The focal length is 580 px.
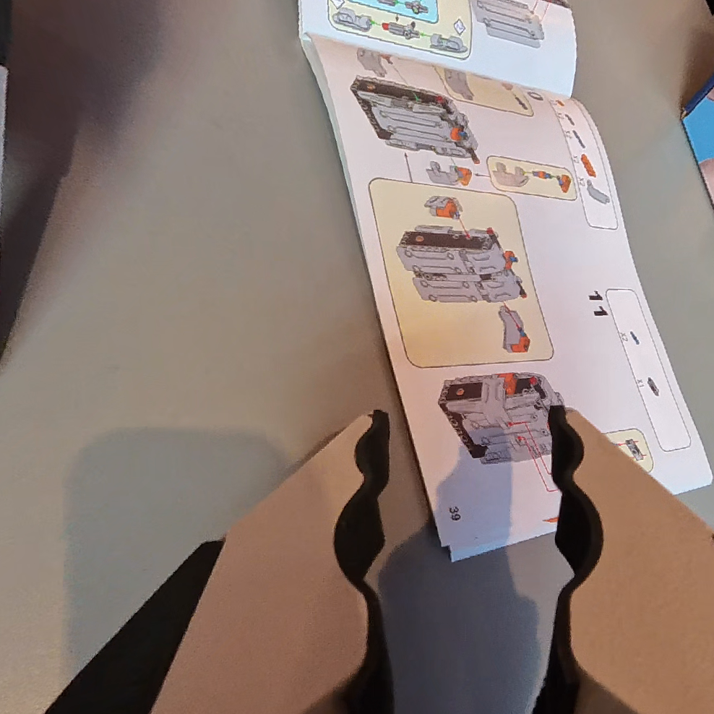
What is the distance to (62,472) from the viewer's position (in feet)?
0.48

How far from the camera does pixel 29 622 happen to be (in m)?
0.13

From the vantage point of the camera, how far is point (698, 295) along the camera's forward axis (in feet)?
0.83

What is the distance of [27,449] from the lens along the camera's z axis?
14.6 cm

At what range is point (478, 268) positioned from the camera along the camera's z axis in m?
0.21

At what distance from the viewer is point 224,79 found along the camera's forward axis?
0.21 m

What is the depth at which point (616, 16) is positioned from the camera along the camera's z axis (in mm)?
328

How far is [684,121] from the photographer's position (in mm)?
307

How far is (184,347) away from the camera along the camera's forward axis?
16.8 centimetres
